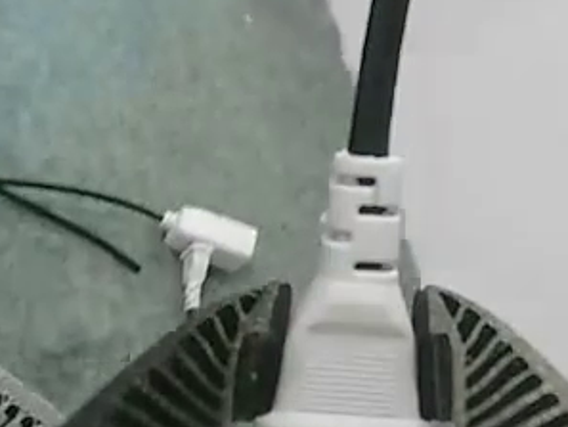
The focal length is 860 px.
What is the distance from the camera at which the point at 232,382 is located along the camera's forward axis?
113 millimetres

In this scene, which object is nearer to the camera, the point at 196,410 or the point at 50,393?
the point at 196,410

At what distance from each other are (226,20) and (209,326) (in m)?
0.574

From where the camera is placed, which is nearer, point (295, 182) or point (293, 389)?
point (293, 389)

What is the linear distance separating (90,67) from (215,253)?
14.7 centimetres

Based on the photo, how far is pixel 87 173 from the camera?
522 mm

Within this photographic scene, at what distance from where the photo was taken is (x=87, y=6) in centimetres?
59.2

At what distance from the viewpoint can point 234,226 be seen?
0.523 m

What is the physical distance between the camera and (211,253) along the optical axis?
0.521m

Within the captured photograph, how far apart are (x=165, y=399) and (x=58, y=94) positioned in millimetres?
464

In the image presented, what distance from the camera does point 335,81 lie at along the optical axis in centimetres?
71.4

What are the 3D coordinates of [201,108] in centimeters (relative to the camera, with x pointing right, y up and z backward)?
(-5.6, 7.3, -60.5)

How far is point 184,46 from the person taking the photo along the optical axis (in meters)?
0.627

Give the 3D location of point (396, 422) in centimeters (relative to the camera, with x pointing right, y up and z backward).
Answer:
(1.6, -2.9, -12.1)

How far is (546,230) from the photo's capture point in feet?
1.863

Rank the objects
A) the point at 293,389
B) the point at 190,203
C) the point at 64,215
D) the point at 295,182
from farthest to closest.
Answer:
the point at 295,182, the point at 190,203, the point at 64,215, the point at 293,389

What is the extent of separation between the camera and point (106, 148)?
540 mm

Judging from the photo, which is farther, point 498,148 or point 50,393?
point 498,148

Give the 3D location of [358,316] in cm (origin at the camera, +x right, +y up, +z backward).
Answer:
(1.1, -1.6, -13.2)

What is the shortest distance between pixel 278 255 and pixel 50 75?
0.179 m

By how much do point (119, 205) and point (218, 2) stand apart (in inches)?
8.83

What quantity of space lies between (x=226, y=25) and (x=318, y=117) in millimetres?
99

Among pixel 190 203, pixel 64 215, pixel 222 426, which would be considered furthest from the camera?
pixel 190 203
